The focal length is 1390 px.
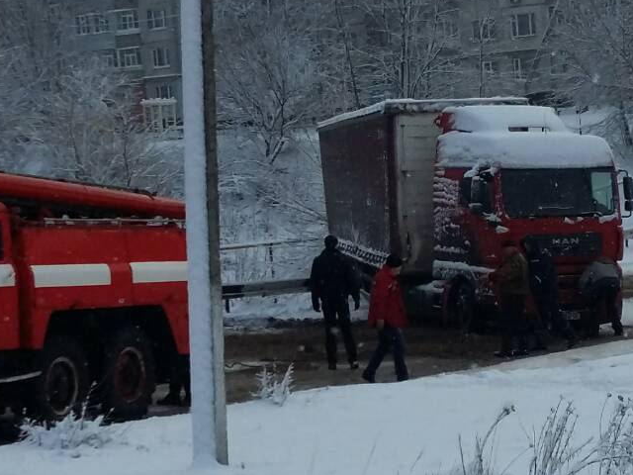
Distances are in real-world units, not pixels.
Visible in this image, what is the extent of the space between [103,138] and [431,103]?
17641 millimetres

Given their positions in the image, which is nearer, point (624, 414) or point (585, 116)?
point (624, 414)

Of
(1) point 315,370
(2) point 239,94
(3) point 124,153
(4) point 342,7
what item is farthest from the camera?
(4) point 342,7

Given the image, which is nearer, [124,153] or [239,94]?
[124,153]

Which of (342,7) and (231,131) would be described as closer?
(231,131)

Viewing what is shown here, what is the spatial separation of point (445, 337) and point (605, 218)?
3.06m

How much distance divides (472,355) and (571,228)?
8.61 feet

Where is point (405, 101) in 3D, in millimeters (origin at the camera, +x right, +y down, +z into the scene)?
(1382, -2116, 21676)

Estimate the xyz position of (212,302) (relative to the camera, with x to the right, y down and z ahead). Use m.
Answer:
(-0.71, 0.44, 9.53)

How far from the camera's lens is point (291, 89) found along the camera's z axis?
4440cm

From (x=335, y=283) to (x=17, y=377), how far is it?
5620 millimetres

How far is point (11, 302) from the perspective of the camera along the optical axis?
13.5 metres

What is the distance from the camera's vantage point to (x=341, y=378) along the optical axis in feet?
57.2

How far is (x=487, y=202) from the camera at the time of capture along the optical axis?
20013 millimetres

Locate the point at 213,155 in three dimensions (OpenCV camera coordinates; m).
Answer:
(-0.70, -0.55, 9.53)

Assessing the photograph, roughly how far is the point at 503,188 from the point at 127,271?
7107 millimetres

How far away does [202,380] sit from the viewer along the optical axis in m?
9.58

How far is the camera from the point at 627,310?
23827mm

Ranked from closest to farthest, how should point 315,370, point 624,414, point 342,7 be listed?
point 624,414
point 315,370
point 342,7

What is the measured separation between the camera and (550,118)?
2159 centimetres

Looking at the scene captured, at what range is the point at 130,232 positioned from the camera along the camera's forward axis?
15.1m

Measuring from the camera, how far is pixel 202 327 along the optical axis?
9.55 meters

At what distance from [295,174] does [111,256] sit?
899 inches
